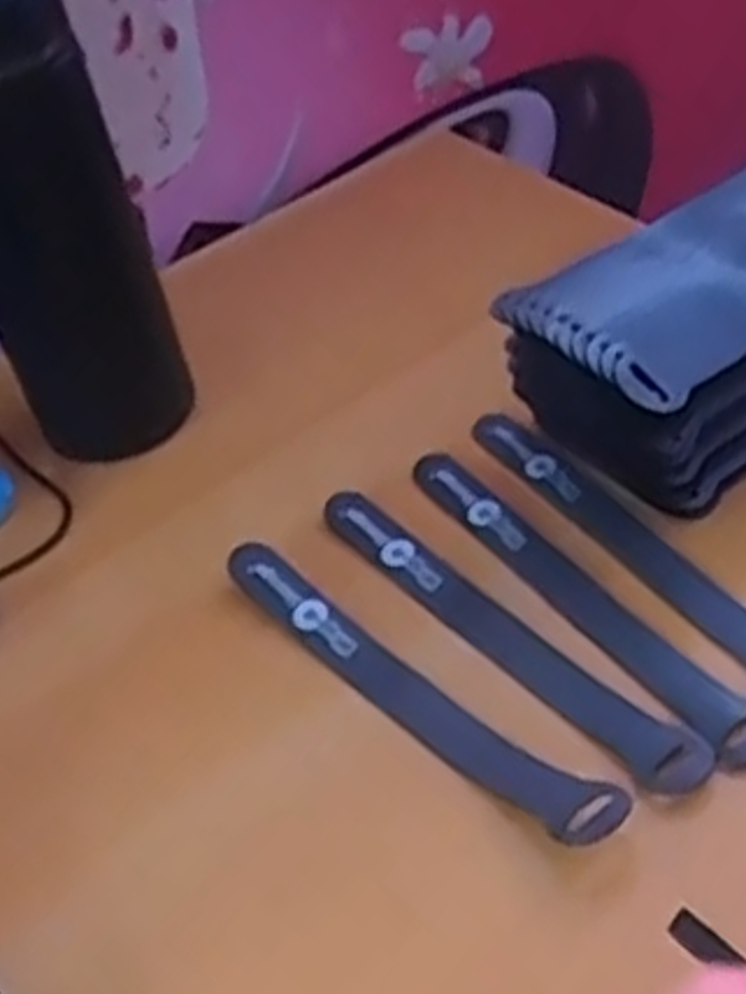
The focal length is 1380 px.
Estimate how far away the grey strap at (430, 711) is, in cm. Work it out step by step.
Opposite edges: (229, 567), (613, 830)
Real span ≈ 16.1 cm
Span in the image = sqrt((613 - 229)^2 + (830 - 567)^2) = 465 px
Distance from the camera = focal length * real span / span in the image = 1380 * 16.1 / 465 = 47.8 cm
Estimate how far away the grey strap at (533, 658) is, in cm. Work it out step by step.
Opposite edges: (325, 514), (702, 786)
Real span ≈ 16.9 cm
Span in the image = sqrt((702 - 325)^2 + (786 - 514)^2) = 465 px
Distance from the camera = focal length * real span / span in the image = 1380 * 16.9 / 465 = 50.2 cm
